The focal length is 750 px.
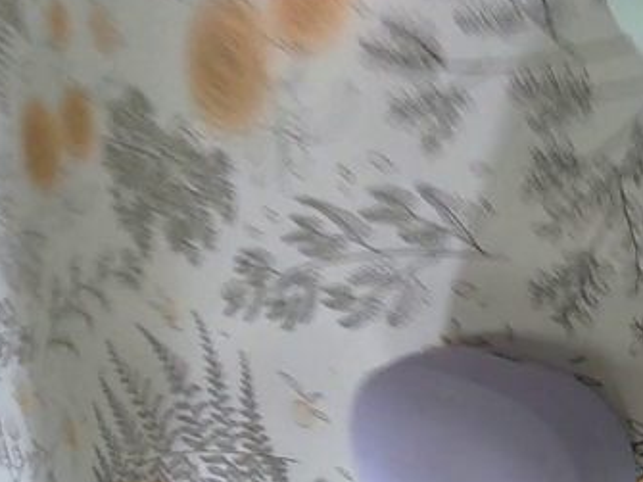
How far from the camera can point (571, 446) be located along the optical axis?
0.417 ft

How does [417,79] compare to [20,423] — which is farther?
[20,423]

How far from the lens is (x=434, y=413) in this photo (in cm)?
14.3

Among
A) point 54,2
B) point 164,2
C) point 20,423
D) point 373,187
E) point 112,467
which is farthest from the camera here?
point 20,423

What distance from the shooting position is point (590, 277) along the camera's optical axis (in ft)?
0.46

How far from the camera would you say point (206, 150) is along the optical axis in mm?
237

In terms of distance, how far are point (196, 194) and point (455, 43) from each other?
11.4cm

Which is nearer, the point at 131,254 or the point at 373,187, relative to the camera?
the point at 373,187

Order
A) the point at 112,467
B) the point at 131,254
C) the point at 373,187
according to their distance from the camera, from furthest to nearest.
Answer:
the point at 112,467 > the point at 131,254 > the point at 373,187

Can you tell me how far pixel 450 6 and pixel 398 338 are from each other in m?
0.08

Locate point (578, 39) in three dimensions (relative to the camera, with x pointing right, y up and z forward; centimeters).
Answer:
(4.8, 3.8, 13.6)

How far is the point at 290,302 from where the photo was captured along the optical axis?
215mm

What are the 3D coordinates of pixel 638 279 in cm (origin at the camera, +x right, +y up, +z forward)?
(5.8, -0.7, 13.3)

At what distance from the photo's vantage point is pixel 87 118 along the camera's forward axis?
29.8cm

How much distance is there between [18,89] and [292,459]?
0.22 m

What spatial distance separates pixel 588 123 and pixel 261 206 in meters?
0.11

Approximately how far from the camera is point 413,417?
0.481 feet

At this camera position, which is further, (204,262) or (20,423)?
(20,423)

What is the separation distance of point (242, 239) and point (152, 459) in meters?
0.12

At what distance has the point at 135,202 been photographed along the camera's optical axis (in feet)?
0.91

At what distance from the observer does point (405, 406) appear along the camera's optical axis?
0.489 feet

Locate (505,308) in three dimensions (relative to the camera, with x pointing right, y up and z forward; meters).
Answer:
(0.039, -0.014, 0.157)

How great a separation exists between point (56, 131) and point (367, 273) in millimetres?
186
